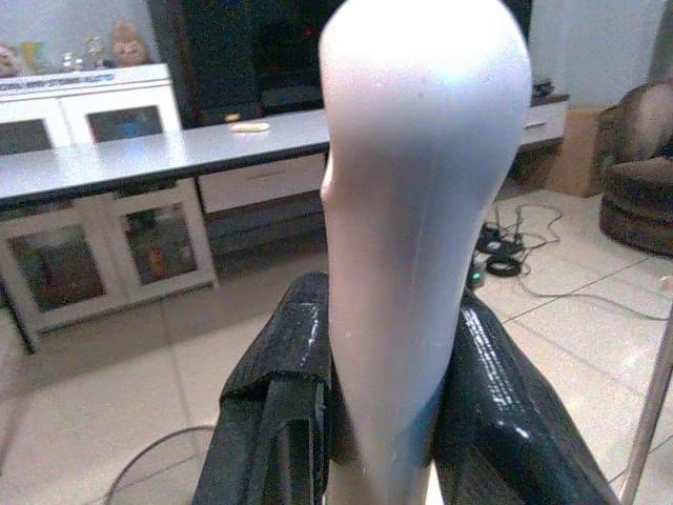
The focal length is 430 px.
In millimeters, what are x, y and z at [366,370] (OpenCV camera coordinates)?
(4, 17, 63)

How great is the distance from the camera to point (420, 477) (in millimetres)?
75

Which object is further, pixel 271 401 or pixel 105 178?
pixel 105 178

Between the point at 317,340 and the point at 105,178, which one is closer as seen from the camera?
the point at 317,340

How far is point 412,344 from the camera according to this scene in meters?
0.060

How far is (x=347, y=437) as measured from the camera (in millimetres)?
69

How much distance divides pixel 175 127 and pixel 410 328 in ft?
5.060

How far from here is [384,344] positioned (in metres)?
0.060

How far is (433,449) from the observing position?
7.1 cm

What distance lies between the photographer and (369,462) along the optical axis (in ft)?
0.227

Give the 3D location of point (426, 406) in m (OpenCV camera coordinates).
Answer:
(0.013, 0.024, 0.066)

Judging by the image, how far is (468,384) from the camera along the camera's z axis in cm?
6.1

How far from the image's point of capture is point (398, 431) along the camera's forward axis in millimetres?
67

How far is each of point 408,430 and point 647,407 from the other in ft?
2.100

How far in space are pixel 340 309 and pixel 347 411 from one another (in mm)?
18

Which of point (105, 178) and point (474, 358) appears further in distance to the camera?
point (105, 178)

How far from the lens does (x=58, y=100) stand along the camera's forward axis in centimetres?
126.7

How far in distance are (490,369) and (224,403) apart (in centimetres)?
4.0

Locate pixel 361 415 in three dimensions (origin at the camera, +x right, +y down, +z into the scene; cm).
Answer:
(0.3, 2.5, 6.7)
